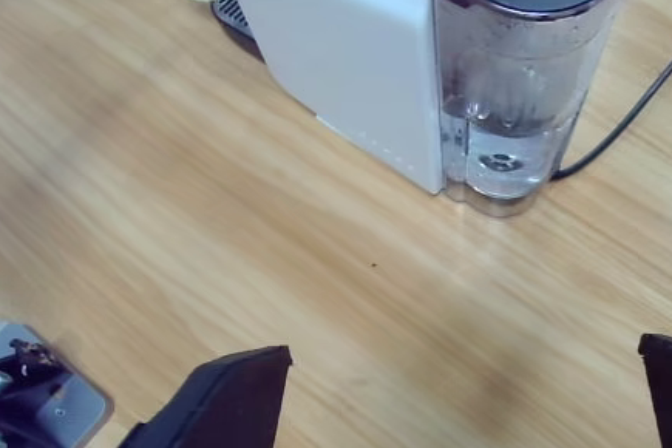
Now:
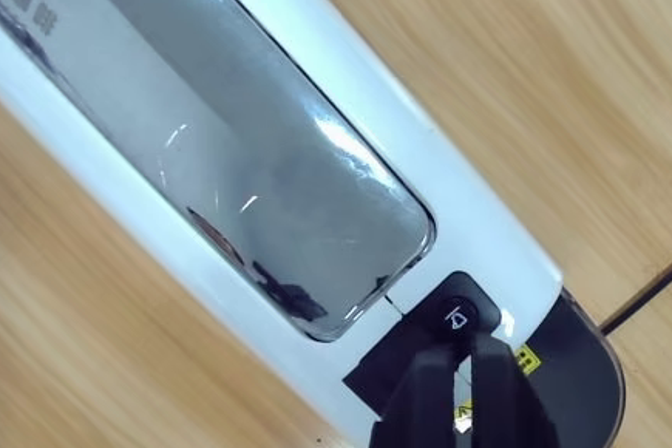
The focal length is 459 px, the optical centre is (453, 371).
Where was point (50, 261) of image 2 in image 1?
[129, 153]
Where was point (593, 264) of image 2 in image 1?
[596, 77]
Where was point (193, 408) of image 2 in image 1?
[249, 251]
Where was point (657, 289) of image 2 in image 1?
[660, 80]
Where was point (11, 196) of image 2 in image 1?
[103, 114]
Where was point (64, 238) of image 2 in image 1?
[143, 135]
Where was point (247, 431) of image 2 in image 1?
[301, 265]
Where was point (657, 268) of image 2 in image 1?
[653, 70]
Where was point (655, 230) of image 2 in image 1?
[640, 45]
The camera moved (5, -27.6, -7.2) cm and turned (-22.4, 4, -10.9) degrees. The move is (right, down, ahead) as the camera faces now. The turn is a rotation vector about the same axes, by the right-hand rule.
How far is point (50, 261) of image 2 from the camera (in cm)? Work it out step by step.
Match in image 1: (129, 153)
Lens distortion: small
Without the rotation = (129, 153) rotated by (22.4, -4, 10.9) degrees = (24, -268)
Parallax in y = -268 − 261 = -529 px
Pixels from centre = -268 − 371 = -639 px
Depth = (focal length × move down − pixels from centre × move ahead) / parallax = (459 × (-27.6) − (-639) × (-7.2)) / (-529) = (-12668.4 − 4600.8) / (-529) = -17269.2 / (-529) = 32.6 cm
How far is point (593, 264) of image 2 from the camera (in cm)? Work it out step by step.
Match in image 1: (596, 77)
Lens distortion: small
Without the rotation = (596, 77) rotated by (22.4, -4, 10.9) degrees = (710, -214)
Parallax in y = -214 − 264 = -478 px
Pixels from centre = -214 − 371 = -585 px
Depth = (focal length × move down − pixels from centre × move ahead) / parallax = (459 × (-27.6) − (-585) × (-7.2)) / (-478) = (-12668.4 − 4212) / (-478) = -16880.4 / (-478) = 35.3 cm
